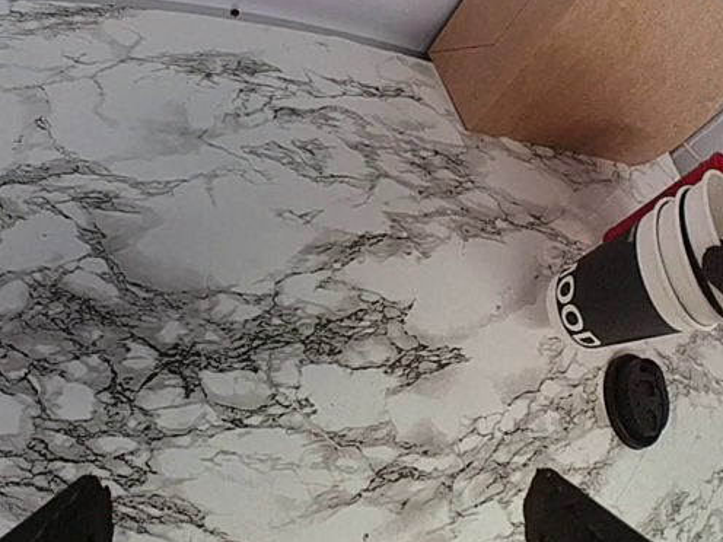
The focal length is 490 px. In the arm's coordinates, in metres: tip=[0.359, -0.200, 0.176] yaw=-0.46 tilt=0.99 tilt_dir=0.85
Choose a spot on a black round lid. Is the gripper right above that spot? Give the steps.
Black round lid: pixel (634, 383)
Where the gripper would land: (203, 502)
Offset right in the picture ≈ 0.350 m
Offset up in the picture ≈ 0.069 m
Picture right, in the arm's axes = (cos(yaw), sin(yaw)) = (cos(-0.46), sin(-0.46)) = (0.896, -0.444)
Picture up, in the arm's axes = (-sin(yaw), cos(yaw)) = (0.444, 0.896)
Move = offset right × picture right + offset up × picture up = 0.350 × (0.896, -0.444) + 0.069 × (0.444, 0.896) = (0.344, -0.094) m
New position = tip + move = (0.359, -0.200) + (0.344, -0.094) = (0.703, -0.294) m
Distance to move = √(0.344² + (-0.094)²) = 0.357 m
Lined up (within 0.02 m)? 0.357 ≥ 0.02, so no
